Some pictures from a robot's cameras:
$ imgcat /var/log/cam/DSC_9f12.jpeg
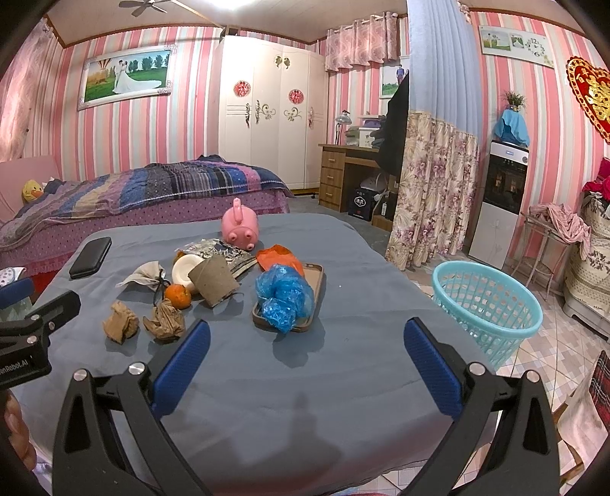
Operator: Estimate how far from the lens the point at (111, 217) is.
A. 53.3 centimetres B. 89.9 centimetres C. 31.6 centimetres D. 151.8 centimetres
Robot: B
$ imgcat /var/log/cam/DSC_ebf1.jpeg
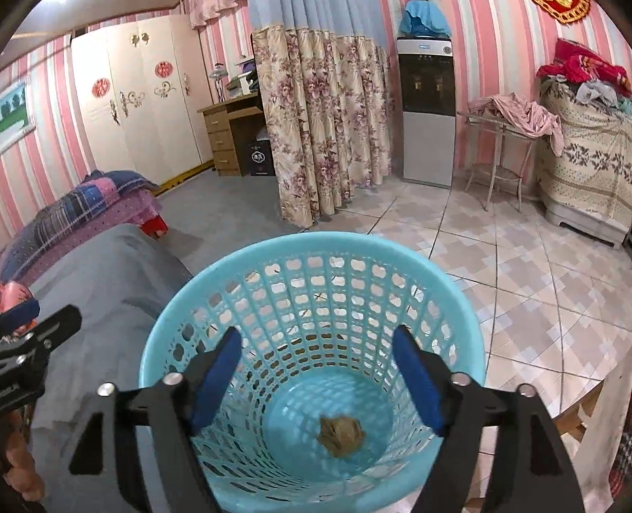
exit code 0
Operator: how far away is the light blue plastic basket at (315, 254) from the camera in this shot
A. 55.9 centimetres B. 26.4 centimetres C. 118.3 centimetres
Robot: B
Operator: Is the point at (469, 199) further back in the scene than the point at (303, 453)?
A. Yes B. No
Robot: A
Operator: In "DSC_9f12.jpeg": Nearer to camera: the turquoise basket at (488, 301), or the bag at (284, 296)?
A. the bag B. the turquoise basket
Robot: A
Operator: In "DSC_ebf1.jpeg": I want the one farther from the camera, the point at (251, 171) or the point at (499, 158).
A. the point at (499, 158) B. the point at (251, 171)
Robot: B
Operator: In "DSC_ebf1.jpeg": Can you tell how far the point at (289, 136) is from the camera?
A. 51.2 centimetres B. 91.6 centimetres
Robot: B
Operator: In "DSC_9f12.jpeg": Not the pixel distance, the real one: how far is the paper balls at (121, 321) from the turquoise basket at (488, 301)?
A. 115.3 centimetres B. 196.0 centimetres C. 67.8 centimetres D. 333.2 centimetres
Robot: C
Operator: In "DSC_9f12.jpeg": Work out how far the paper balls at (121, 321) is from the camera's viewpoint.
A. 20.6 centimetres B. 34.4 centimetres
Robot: A
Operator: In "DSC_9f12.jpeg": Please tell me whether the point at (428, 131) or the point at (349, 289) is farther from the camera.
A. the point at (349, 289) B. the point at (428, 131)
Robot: B
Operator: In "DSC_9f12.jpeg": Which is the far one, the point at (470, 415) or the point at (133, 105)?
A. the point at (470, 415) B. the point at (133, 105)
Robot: B
